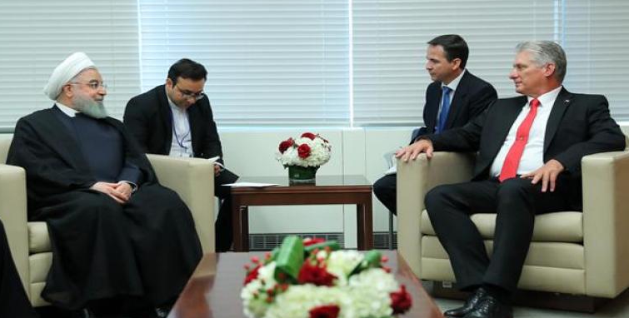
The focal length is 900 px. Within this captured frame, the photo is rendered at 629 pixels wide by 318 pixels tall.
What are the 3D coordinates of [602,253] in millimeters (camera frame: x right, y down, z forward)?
(1248, 410, 3885)

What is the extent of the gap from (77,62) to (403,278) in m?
2.32

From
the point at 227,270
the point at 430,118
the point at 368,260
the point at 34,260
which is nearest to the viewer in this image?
the point at 368,260

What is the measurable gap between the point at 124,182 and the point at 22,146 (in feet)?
1.67

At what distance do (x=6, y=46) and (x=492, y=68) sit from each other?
315 cm

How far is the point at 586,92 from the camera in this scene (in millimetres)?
5807

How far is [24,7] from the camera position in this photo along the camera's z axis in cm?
577

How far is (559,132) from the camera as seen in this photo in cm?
433

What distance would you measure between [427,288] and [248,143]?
171cm

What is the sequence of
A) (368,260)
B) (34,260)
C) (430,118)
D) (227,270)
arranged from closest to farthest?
(368,260), (227,270), (34,260), (430,118)

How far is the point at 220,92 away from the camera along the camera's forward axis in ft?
19.2

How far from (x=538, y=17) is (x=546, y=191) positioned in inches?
82.2

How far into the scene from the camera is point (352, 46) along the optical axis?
19.1 feet

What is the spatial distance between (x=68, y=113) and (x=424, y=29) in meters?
2.42

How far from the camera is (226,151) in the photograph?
5811 millimetres

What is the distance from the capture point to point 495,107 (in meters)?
4.65

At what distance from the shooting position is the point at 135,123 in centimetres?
500

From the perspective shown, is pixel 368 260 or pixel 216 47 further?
pixel 216 47

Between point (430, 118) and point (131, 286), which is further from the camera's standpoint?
point (430, 118)

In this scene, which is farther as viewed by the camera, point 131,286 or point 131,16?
point 131,16

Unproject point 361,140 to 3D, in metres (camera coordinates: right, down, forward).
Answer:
(0.30, -0.12, 5.83)

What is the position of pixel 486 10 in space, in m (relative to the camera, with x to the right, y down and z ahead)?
(1.11, -0.96, 5.78)

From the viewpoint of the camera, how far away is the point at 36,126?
4328mm
